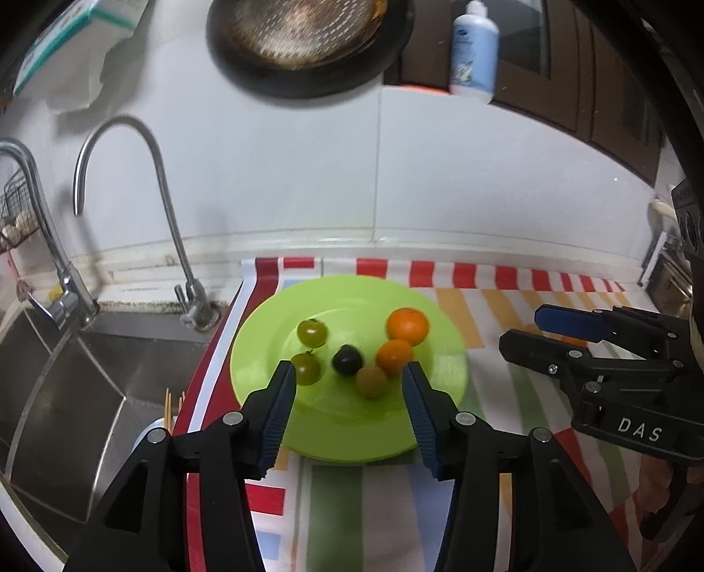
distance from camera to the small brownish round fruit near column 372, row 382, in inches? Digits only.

8.1

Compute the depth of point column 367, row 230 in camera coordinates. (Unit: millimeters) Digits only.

344

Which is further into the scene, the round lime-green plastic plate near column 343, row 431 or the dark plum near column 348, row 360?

dark plum

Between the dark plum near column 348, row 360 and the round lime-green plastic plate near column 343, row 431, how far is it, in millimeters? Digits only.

62

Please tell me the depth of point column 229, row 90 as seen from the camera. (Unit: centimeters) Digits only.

21.9

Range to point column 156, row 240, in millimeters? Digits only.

334

